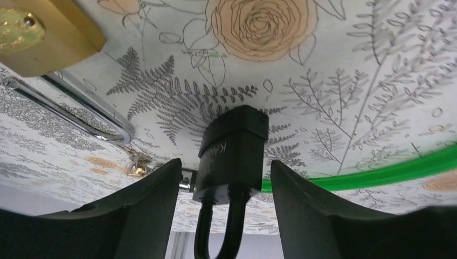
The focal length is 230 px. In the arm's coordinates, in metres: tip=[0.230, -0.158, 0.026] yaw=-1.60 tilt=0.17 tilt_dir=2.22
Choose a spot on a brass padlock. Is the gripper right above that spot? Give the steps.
Brass padlock: pixel (51, 37)
Where the gripper would land: (226, 161)
Error right in the picture ≈ -0.069 m
Error up in the picture ≈ 0.079 m
Picture right, in the arm's axes = (cos(yaw), sin(yaw)) = (cos(-1.60), sin(-1.60)) = (-0.029, -1.000)
Picture up, in the arm's axes = (-sin(yaw), cos(yaw)) = (1.000, -0.029)
Move = error right × picture right + error up × picture up = -0.069 × (-0.029, -1.000) + 0.079 × (1.000, -0.029) = (0.081, 0.067) m
Goal = tip + move = (0.230, -0.158) + (0.081, 0.067) = (0.311, -0.091) m
Distance to move = √(0.081² + 0.067²) = 0.105 m
Lined up (within 0.02 m)? 0.105 ≥ 0.02, so no
